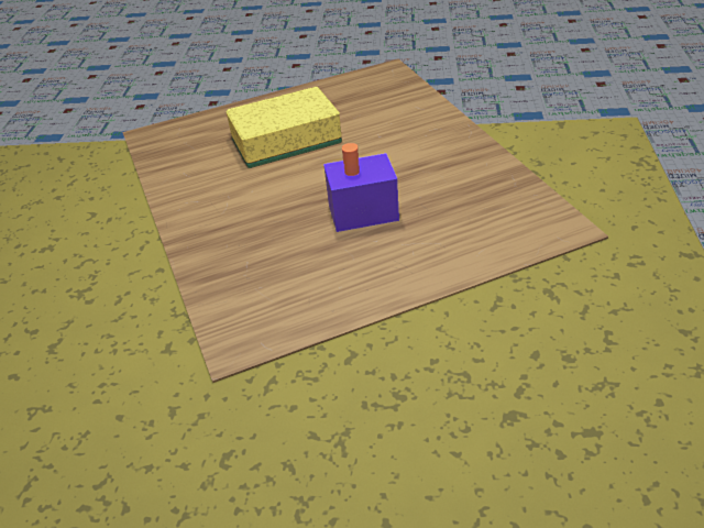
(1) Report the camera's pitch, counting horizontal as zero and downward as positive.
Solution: 41°
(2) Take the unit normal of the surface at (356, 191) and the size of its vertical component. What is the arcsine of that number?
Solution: 1°
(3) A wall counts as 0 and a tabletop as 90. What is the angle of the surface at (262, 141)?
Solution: 1°
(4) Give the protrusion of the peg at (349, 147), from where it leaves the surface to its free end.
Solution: 3 centimetres
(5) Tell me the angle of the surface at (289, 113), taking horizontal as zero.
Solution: 0°
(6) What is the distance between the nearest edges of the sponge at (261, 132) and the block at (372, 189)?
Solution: 10 centimetres
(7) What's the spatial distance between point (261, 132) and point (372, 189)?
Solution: 17 centimetres
